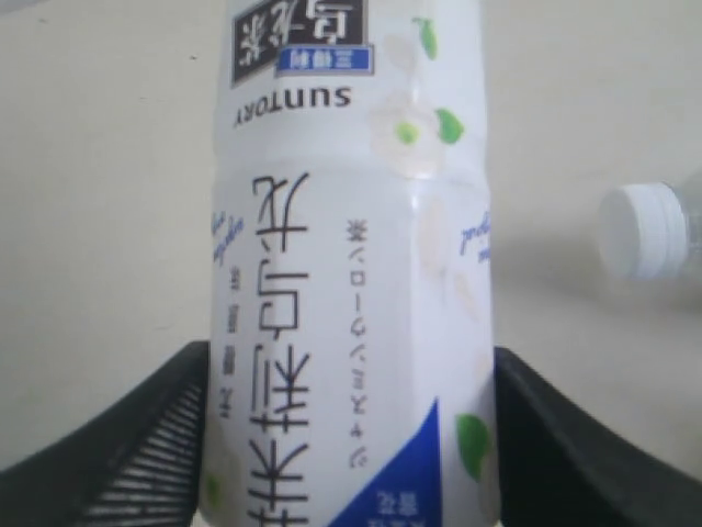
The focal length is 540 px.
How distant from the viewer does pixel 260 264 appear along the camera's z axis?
0.327ft

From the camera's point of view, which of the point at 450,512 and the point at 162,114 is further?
the point at 162,114

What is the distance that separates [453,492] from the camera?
0.303 ft

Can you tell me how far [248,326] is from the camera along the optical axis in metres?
0.099

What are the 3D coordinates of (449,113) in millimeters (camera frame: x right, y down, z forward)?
(20, -25, 108)

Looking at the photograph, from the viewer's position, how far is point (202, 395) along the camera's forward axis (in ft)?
0.340

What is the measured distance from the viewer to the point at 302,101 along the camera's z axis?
0.102m

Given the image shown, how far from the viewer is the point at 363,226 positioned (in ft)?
0.320

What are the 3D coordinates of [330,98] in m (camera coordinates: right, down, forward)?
(-0.003, -0.027, 0.102)

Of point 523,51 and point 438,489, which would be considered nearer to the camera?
point 438,489

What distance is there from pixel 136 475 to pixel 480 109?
0.094 meters

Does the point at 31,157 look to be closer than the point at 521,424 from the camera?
No

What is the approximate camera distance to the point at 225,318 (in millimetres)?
105

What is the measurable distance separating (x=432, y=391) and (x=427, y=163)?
0.042 meters

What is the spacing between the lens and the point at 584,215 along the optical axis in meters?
0.264

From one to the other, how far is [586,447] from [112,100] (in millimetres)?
288

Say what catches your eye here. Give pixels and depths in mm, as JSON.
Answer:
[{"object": "Suntory bottle", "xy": [351, 276], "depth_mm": 96}]

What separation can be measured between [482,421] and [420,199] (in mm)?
42
